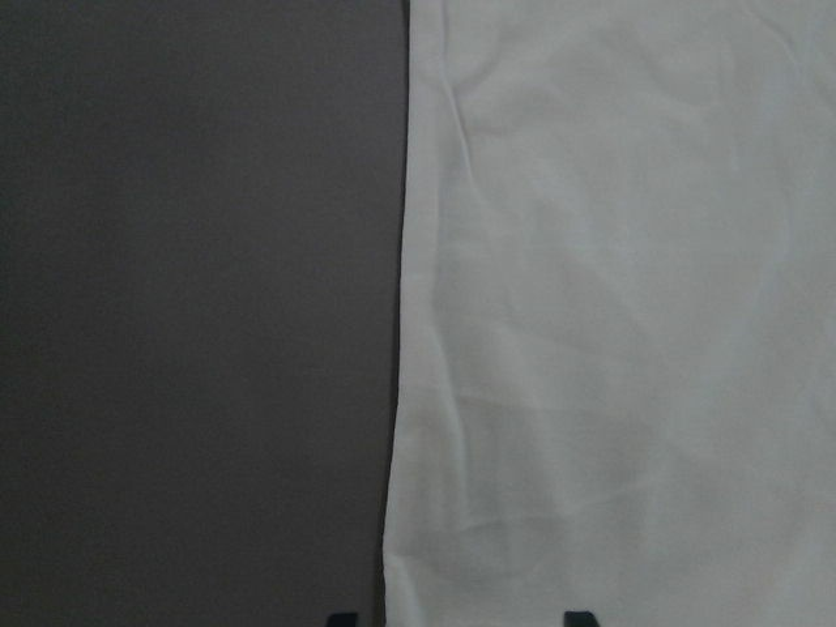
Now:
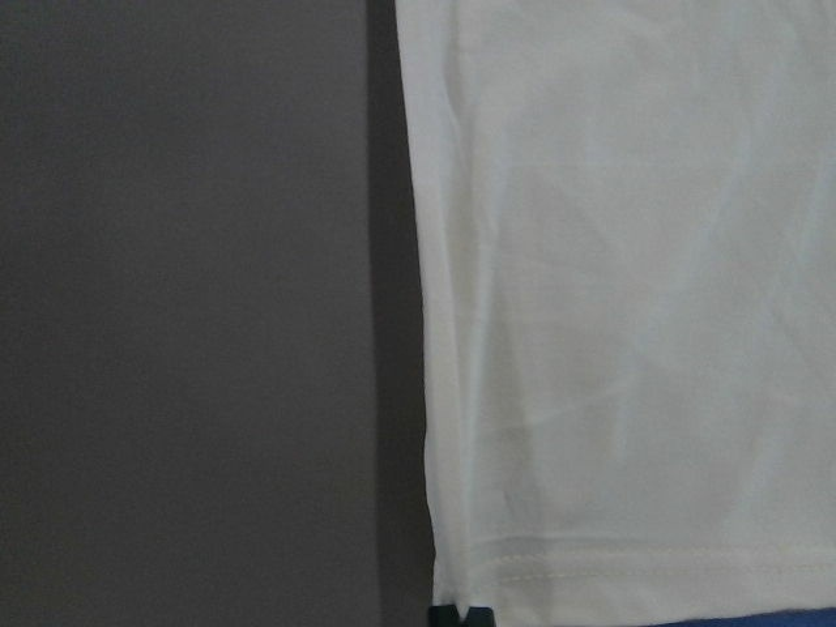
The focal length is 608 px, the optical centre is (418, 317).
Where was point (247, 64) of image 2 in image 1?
[278, 142]
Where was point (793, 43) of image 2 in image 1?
[835, 127]
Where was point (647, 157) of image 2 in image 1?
[682, 241]
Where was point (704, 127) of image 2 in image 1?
[742, 211]
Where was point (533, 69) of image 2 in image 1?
[566, 151]
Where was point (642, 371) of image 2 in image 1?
[674, 464]
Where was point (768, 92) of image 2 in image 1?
[809, 176]
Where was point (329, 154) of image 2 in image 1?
[357, 233]
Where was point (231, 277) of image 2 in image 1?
[253, 356]
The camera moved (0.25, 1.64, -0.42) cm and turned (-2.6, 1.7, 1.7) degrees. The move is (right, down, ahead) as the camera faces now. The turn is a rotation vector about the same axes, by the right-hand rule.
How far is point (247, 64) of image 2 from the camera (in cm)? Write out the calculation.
Same point in image 1: (278, 142)
Lens distortion: small
With the camera's turn undone = (278, 142) rotated by (2.6, -1.7, -1.7) degrees = (251, 115)
Parallax in y = 115 - 64 = 51 px
Pixels from centre = 115 - 317 = -202 px
Depth = (focal length · move down - pixels from centre · move ahead) / parallax = (608 · 1.64 - (-202) · (-0.42)) / 51 = (997.12 - 84.84) / 51 = 912.28 / 51 = 17.9 cm
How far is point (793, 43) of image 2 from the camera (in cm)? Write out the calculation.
Same point in image 1: (835, 127)
Lens distortion: small
With the camera's turn undone = (835, 127) rotated by (2.6, -1.7, -1.7) degrees = (809, 88)
Parallax in y = 88 - 43 = 45 px
Pixels from centre = 88 - 317 = -229 px
Depth = (focal length · move down - pixels from centre · move ahead) / parallax = (608 · 1.64 - (-229) · (-0.42)) / 45 = (997.12 - 96.18) / 45 = 900.94 / 45 = 20.0 cm
